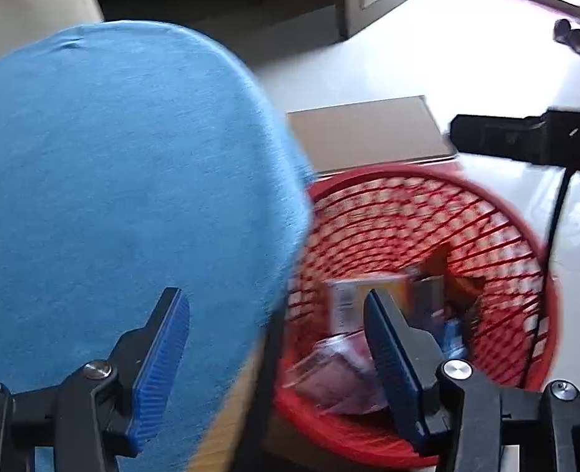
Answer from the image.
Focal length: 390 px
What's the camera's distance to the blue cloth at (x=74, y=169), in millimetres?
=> Roughly 300 mm from the viewpoint.
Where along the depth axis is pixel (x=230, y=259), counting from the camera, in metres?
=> Roughly 0.236 m from the viewpoint.
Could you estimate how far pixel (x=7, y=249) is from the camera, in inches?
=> Approximately 10.3 in.
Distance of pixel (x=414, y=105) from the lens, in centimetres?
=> I'd estimate 53.9 cm.
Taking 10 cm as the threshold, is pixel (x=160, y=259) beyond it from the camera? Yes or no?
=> yes
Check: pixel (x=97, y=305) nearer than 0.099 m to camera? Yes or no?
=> no
